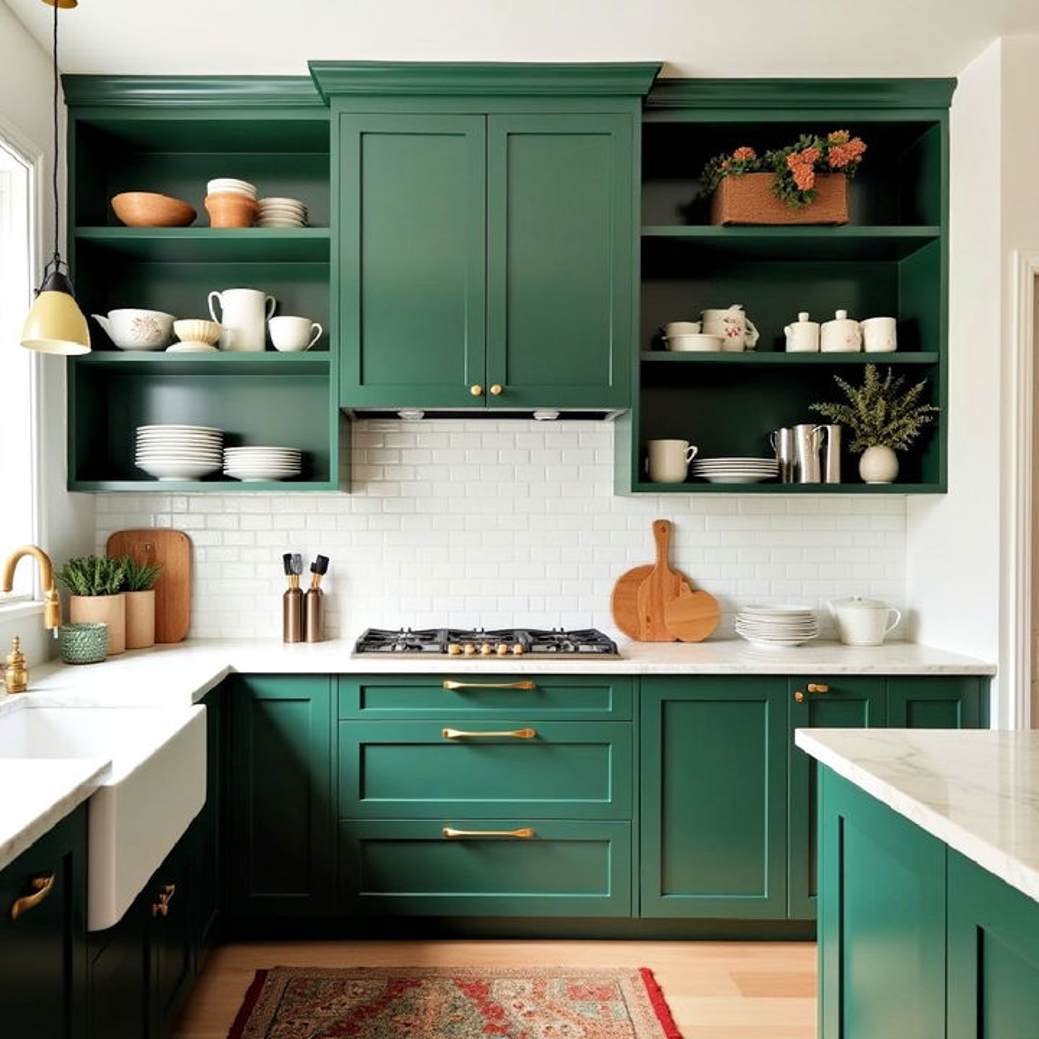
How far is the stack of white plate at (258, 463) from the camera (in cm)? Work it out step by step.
Edges: (223, 463), (303, 463)
Physical size ≈ 28.2 cm
Apparent size = 303 - 223 = 80 px
Focal length ≈ 850 px
Depth = focal length · physical size / apparent size = 850 · 28.2 / 80 = 299.6 cm
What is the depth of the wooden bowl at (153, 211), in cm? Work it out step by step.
Edges: (112, 209), (194, 209)
Physical size ≈ 28.2 cm
Apparent size = 194 - 112 = 82 px
Depth = focal length · physical size / apparent size = 850 · 28.2 / 82 = 292.3 cm
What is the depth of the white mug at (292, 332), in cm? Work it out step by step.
Edges: (268, 334), (323, 334)
Physical size ≈ 19.1 cm
Apparent size = 323 - 268 = 55 px
Depth = focal length · physical size / apparent size = 850 · 19.1 / 55 = 295.2 cm
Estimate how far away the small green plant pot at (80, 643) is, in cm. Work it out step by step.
Edges: (57, 639), (109, 639)
Physical size ≈ 16.6 cm
Apparent size = 109 - 57 = 52 px
Depth = focal length · physical size / apparent size = 850 · 16.6 / 52 = 271.3 cm
